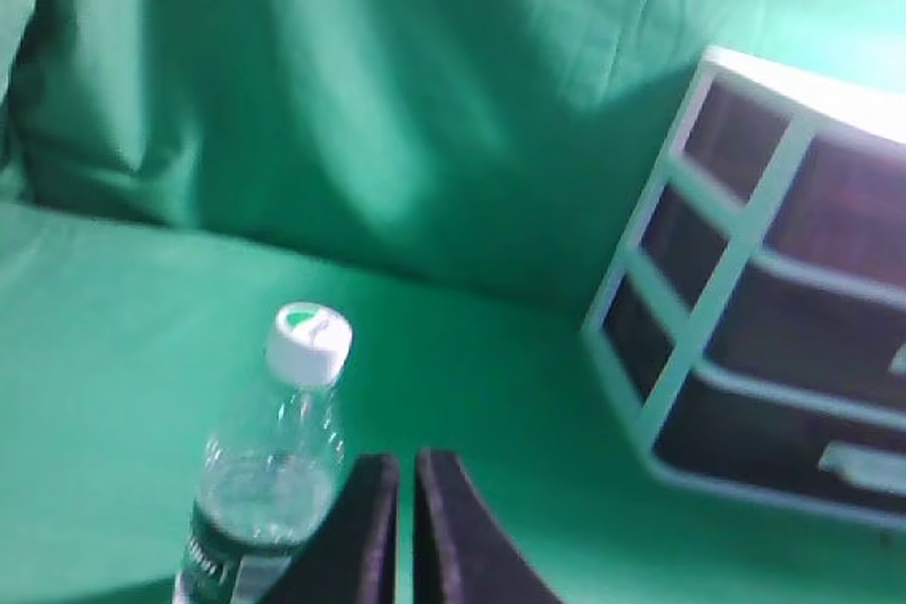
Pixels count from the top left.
**Question:** Estimate the camera's range to the bottle. Answer in centimeters.
**Answer:** 33.2

**Question:** Align with the bottle: left or right?
**Answer:** left

